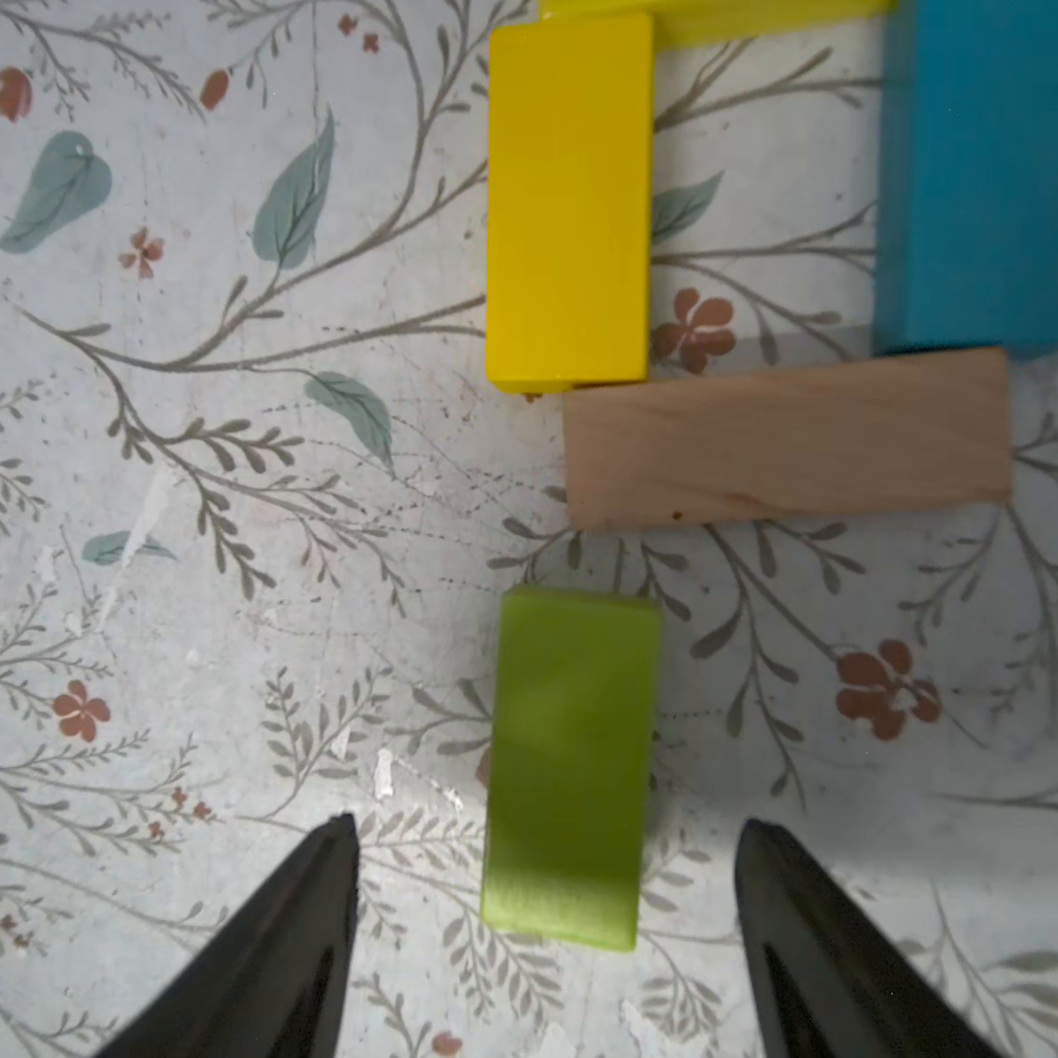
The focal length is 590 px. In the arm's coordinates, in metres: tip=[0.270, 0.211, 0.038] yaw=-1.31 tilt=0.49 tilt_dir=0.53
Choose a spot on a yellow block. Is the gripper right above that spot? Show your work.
Yellow block: at (569, 201)
Where the gripper would land: (570, 813)
Gap right in the image: about -0.001 m
Gap up in the image: about 0.105 m
Image right, in the arm's axes = (cos(yaw), sin(yaw)) = (cos(-1.31), sin(-1.31)) = (0.258, -0.966)
Image up, in the arm's axes = (-sin(yaw), cos(yaw)) = (0.966, 0.258)
Move = gap right * image right + gap up * image up = -0.001 * (0.258, -0.966) + 0.105 * (0.966, 0.258) = (0.101, 0.028) m
Goal = tip + move = (0.270, 0.211) + (0.101, 0.028) = (0.371, 0.239) m
Length of the move = sqrt(0.101^2 + 0.028^2) = 0.105 m
Lined up (within 0.02 m)? 0.105 >= 0.02, so no
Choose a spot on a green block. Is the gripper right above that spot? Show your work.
Green block: at (569, 770)
Where the gripper would land: (570, 813)
Gap right in the image: about -0.001 m
Gap up in the image: about 0.009 m
Image right, in the arm's axes = (cos(yaw), sin(yaw)) = (cos(-1.31), sin(-1.31)) = (0.258, -0.966)
Image up, in the arm's axes = (-sin(yaw), cos(yaw)) = (0.966, 0.258)
Move = gap right * image right + gap up * image up = -0.001 * (0.258, -0.966) + 0.009 * (0.966, 0.258) = (0.008, 0.003) m
Goal = tip + move = (0.270, 0.211) + (0.008, 0.003) = (0.278, 0.214) m
Length of the move = sqrt(0.008^2 + 0.003^2) = 0.009 m
Lined up (within 0.02 m)? 0.009 < 0.02, so yes
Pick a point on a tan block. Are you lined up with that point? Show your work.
Tan block: at (789, 439)
Where the gripper would land: (570, 813)
Gap right in the image: about 0.038 m
Gap up in the image: about 0.064 m
Image right, in the arm's axes = (cos(yaw), sin(yaw)) = (cos(-1.31), sin(-1.31)) = (0.258, -0.966)
Image up, in the arm's axes = (-sin(yaw), cos(yaw)) = (0.966, 0.258)
Move = gap right * image right + gap up * image up = 0.038 * (0.258, -0.966) + 0.064 * (0.966, 0.258) = (0.072, -0.020) m
Goal = tip + move = (0.270, 0.211) + (0.072, -0.020) = (0.342, 0.191) m
Length of the move = sqrt(0.072^2 + (-0.020)^2) = 0.075 m
Lined up (within 0.02 m)? 0.075 >= 0.02, so no
